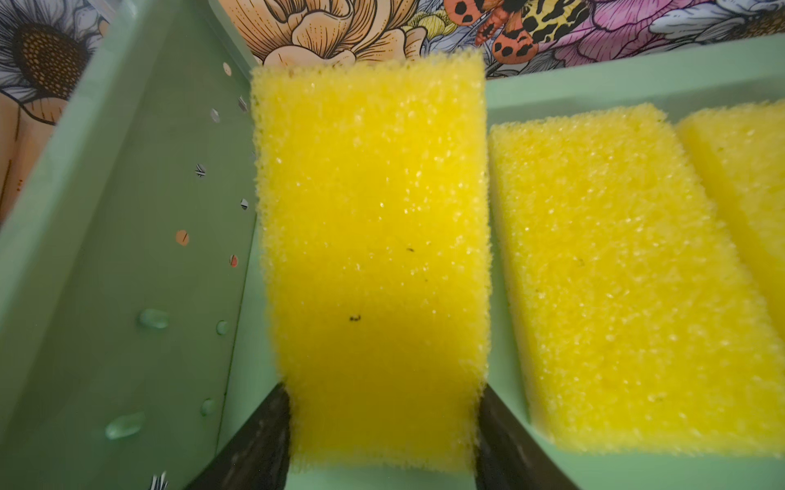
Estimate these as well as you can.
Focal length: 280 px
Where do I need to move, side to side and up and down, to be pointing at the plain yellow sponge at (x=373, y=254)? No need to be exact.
0 centimeters to the left; 5 centimeters up
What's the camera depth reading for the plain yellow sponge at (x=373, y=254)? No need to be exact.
7 centimeters
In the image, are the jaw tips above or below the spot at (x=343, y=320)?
below
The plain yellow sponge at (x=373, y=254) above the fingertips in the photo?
yes
